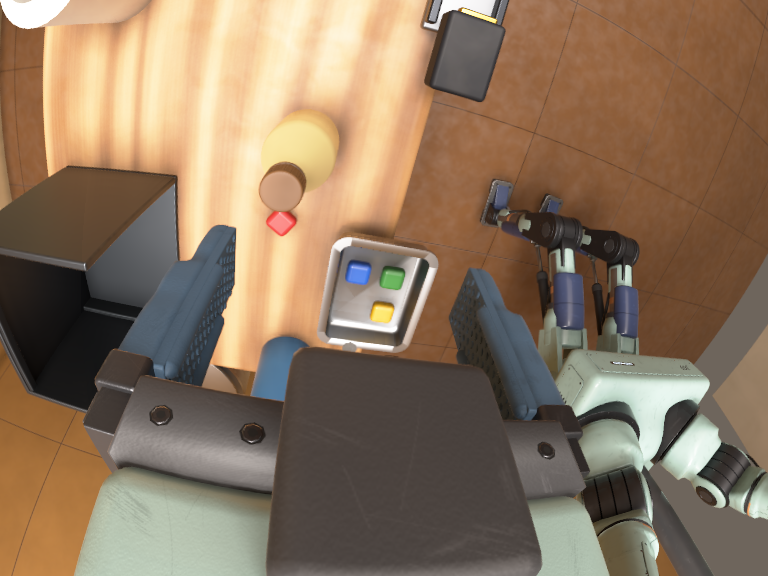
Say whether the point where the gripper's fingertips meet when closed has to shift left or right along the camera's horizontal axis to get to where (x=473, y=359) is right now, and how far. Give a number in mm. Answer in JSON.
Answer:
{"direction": "right", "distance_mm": 47}

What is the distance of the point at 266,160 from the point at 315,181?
36 millimetres

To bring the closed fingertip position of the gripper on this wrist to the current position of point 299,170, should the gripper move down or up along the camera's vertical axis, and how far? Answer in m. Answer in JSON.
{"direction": "up", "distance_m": 0.063}

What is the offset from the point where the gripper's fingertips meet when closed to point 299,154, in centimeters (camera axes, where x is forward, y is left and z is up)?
(7.0, 3.9, 7.8)

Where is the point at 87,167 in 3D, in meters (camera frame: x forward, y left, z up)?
(0.296, 0.300, 0.122)

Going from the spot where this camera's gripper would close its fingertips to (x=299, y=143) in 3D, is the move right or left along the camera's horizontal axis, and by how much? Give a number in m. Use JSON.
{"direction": "left", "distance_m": 0.041}

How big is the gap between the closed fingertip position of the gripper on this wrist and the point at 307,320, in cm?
28.4

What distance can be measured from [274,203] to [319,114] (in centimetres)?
11.9

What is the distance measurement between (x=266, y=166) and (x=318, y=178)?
0.119 ft

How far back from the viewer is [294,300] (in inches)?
16.20

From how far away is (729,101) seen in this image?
37.48 inches

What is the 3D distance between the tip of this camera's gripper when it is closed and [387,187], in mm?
207

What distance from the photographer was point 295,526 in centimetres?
3.3

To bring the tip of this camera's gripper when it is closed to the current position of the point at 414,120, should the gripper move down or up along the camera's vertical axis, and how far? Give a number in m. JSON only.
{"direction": "up", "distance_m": 0.139}

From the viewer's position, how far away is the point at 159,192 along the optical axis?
0.285 metres

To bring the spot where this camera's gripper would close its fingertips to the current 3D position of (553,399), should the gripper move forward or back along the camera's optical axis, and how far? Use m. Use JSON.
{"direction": "back", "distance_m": 0.056}

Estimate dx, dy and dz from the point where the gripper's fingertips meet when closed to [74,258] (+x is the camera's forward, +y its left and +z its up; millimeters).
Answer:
(31, 182, 13)

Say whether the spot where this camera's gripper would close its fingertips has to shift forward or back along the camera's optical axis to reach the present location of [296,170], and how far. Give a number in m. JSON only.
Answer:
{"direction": "forward", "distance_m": 0.053}

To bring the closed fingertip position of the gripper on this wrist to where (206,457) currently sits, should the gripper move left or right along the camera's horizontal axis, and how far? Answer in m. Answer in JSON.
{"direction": "left", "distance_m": 0.016}

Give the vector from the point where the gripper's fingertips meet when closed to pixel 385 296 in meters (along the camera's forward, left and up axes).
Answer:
(0.255, -0.016, -0.014)
